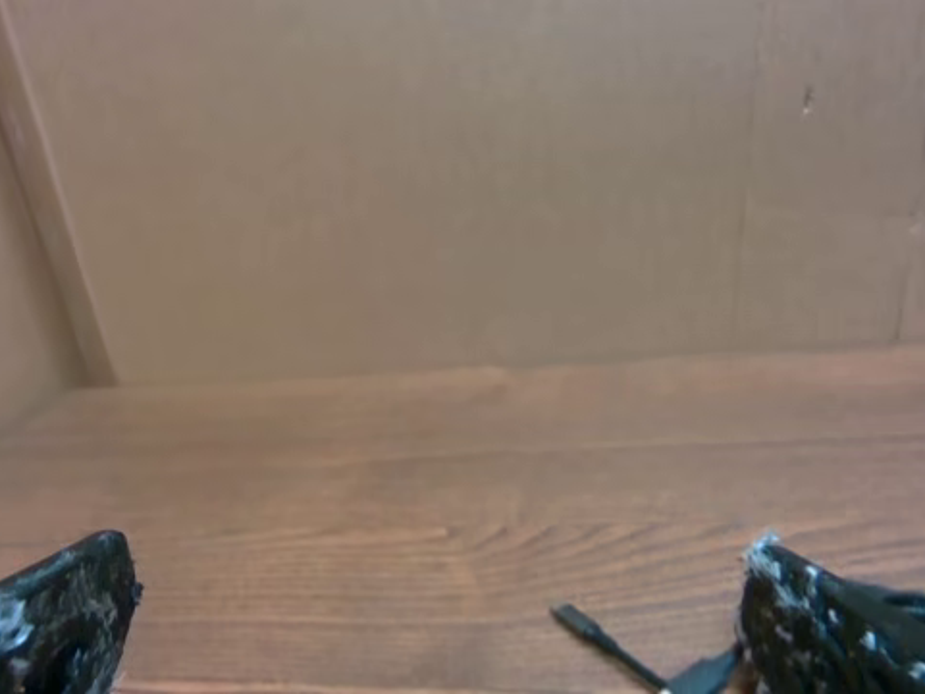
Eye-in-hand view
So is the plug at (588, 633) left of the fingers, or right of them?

right

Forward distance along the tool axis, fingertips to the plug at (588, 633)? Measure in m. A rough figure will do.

0.15 m

